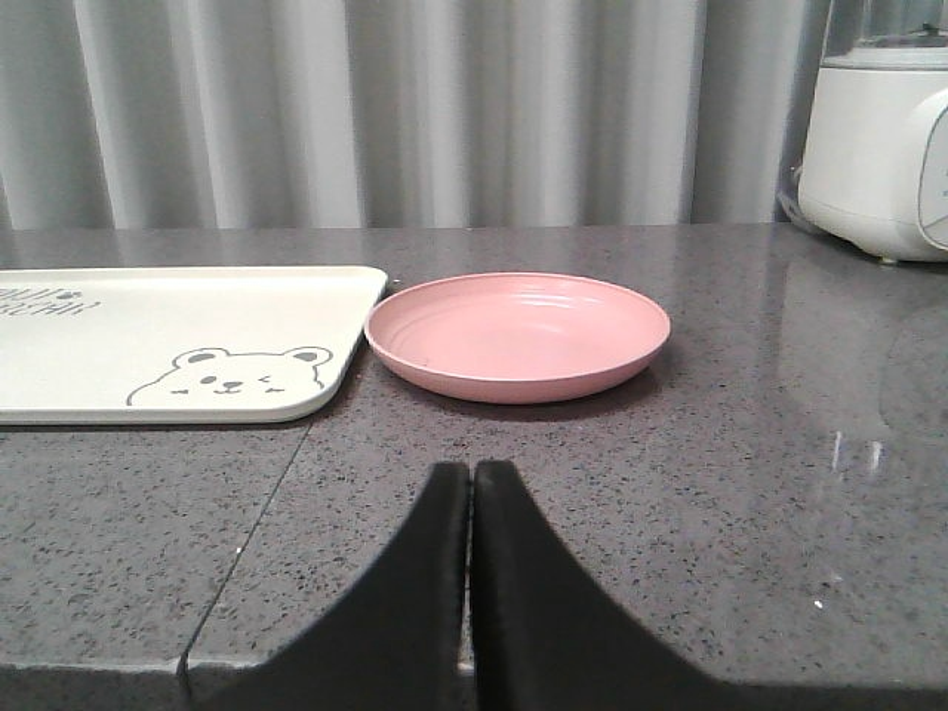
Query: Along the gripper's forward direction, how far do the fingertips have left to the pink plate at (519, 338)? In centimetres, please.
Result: 36.4
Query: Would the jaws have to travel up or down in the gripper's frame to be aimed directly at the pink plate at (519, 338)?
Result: down
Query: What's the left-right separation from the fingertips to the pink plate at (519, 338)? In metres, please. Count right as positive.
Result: 0.035
